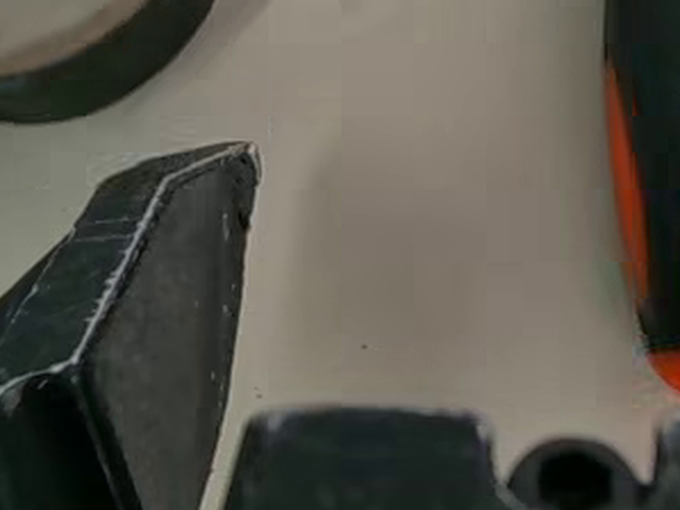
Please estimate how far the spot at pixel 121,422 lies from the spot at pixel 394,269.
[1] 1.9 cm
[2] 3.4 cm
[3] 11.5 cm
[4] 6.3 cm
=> 4
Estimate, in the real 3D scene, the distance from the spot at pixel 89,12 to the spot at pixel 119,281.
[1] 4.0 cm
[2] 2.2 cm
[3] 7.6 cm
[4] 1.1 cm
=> 3
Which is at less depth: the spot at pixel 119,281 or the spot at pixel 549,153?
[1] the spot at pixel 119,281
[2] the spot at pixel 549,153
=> 1
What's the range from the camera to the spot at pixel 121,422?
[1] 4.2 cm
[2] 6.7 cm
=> 2
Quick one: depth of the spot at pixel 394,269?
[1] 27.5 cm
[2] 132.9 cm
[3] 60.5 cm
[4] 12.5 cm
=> 4
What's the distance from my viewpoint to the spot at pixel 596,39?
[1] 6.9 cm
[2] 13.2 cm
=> 2
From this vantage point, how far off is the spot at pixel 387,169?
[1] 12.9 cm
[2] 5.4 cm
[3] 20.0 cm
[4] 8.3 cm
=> 1
